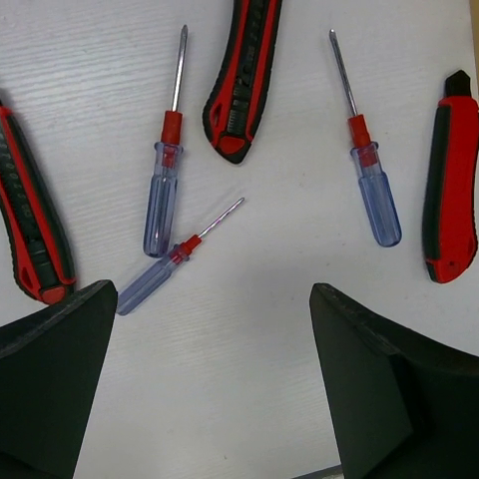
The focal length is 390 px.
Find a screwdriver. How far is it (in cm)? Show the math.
Location: (373, 180)
Opposite edges: (333, 30), (390, 245)
Span in the image = √((390 − 333)² + (245 − 30)²) = 222 px
Physical span ≈ 16.2 cm
Distance = focal length × physical span / span in the image = 390 × 16.2 / 222 = 28.5 cm
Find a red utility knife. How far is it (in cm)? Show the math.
Location: (451, 243)
Opposite edges: (448, 282), (457, 71)
Span in the image = √((457 − 448)² + (282 − 71)²) = 211 px
Physical span ≈ 16.0 cm
Distance = focal length × physical span / span in the image = 390 × 16.0 / 211 = 29.6 cm
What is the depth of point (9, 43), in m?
0.253
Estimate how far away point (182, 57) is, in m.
0.264
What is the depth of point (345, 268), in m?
0.315
